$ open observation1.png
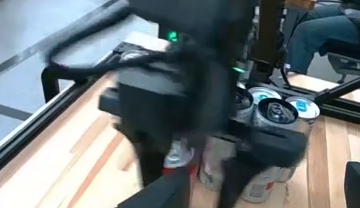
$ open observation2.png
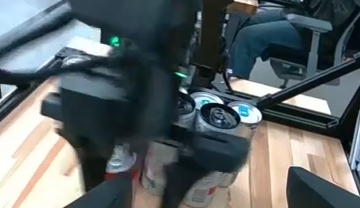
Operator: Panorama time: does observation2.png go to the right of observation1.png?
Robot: Yes.
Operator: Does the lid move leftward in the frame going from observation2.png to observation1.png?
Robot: No.
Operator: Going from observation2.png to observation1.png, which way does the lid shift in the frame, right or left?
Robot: Right.
